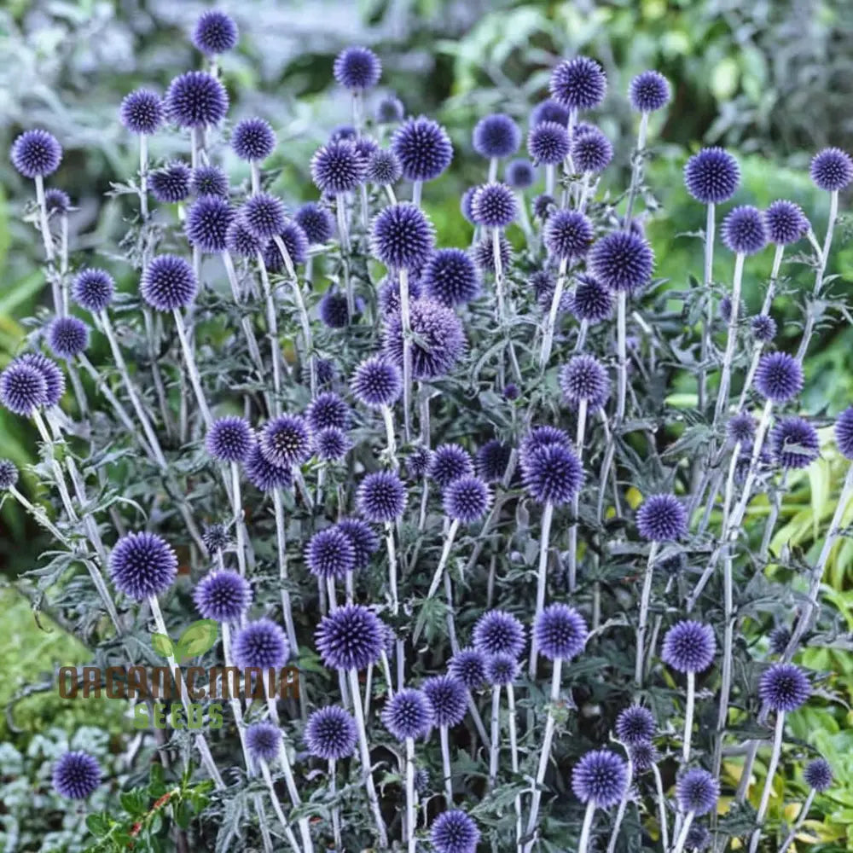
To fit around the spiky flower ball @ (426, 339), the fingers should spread 4.9 centimetres.
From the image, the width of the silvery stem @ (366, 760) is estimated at 0.5 centimetres.
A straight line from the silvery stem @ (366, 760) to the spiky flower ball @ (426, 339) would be 25.9 centimetres long.
